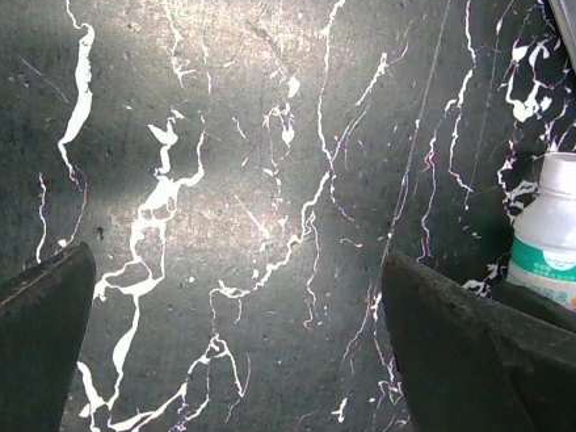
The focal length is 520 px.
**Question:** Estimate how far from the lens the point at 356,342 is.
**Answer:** It's about 28.9 cm away.

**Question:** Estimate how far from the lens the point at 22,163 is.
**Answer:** It's about 20.1 cm away.

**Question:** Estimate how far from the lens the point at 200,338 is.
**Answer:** It's about 25.4 cm away.

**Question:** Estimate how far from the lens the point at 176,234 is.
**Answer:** It's about 23.4 cm away.

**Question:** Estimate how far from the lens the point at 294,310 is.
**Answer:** It's about 26.9 cm away.

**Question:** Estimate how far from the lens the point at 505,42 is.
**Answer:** It's about 26.5 cm away.

